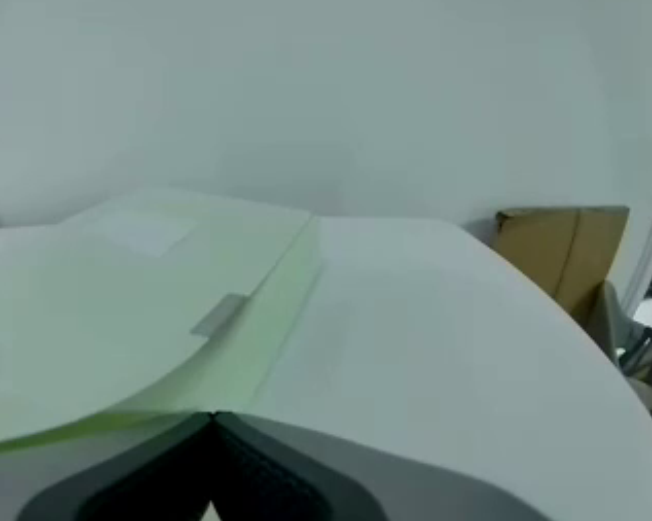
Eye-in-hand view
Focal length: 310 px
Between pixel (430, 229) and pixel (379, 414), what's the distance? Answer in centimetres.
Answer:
around 30.2 cm
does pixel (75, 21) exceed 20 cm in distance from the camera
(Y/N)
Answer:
Y
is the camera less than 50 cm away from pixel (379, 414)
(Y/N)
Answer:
Y
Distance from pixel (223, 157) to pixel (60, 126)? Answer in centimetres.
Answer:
around 31.8 cm
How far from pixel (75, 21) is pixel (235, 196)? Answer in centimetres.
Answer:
around 43.4 cm
